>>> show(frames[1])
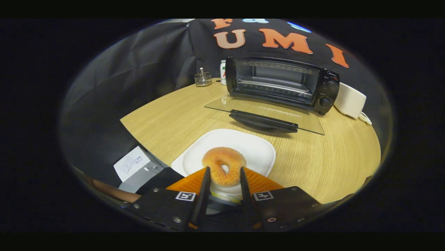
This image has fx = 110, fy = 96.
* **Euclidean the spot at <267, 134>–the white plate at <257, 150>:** 57 millimetres
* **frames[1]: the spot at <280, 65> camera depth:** 293 millimetres
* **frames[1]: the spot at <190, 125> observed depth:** 299 millimetres
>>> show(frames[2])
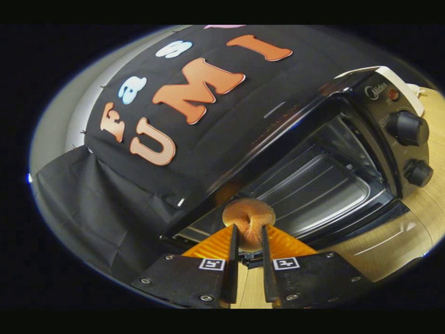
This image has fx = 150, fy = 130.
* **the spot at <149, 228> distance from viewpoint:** 842 millimetres
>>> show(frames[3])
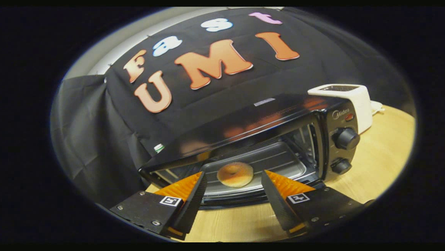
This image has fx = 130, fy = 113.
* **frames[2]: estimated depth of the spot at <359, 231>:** 116 millimetres
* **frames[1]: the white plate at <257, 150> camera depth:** 200 millimetres
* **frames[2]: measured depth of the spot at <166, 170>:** 861 millimetres
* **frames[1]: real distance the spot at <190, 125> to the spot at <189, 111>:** 93 millimetres
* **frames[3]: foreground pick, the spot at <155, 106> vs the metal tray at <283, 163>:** The metal tray at <283, 163>
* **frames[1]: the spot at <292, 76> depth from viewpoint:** 396 millimetres
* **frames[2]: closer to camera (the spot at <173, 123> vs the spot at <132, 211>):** The spot at <173, 123>
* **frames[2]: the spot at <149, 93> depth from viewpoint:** 631 millimetres
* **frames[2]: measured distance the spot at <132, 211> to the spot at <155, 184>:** 281 millimetres
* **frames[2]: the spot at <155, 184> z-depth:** 953 millimetres
